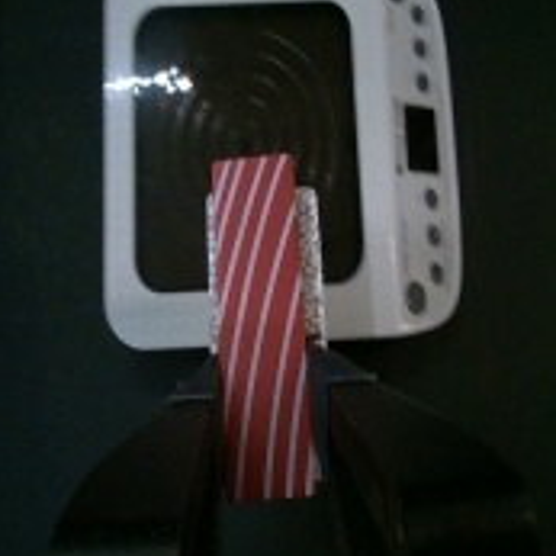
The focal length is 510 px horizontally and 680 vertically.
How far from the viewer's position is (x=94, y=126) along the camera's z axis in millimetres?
307

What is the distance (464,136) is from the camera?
0.317m

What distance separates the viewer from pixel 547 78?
0.323 m

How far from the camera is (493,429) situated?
0.975 feet

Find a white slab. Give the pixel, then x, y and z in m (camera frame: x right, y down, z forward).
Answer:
(126, 171), at (-0.084, -0.044, 0.277)

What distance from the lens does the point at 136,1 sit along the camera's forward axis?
11.44 inches

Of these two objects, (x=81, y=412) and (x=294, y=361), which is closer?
(x=294, y=361)

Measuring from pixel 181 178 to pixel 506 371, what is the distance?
207mm

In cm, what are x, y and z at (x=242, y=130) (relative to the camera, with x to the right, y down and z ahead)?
(-2.0, -6.3, 29.0)

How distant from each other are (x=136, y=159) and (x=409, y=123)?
0.154 metres

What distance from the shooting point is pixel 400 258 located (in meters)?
0.278

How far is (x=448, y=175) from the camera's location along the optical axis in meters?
0.293

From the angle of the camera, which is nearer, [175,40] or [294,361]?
[294,361]

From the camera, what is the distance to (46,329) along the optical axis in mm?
292

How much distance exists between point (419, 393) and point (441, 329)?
0.032 metres

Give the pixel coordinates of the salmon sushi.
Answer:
[265, 326]

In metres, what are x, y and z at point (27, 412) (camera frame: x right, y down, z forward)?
(-0.147, 0.059, 0.286)

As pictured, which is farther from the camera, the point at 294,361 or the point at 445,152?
the point at 445,152
